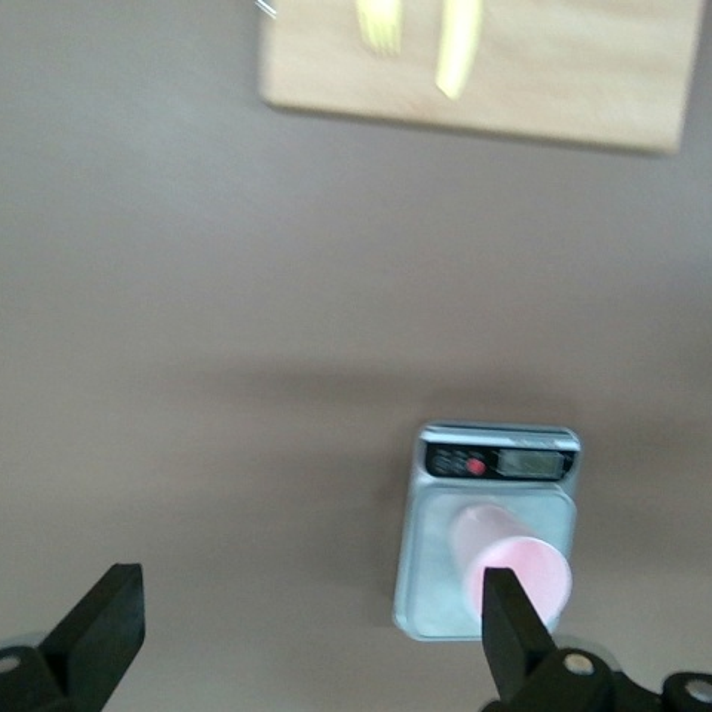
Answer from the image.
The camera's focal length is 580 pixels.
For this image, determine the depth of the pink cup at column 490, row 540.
About 435mm
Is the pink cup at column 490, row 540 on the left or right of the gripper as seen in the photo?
Right
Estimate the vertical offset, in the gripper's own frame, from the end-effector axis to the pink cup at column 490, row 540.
Down by 96mm
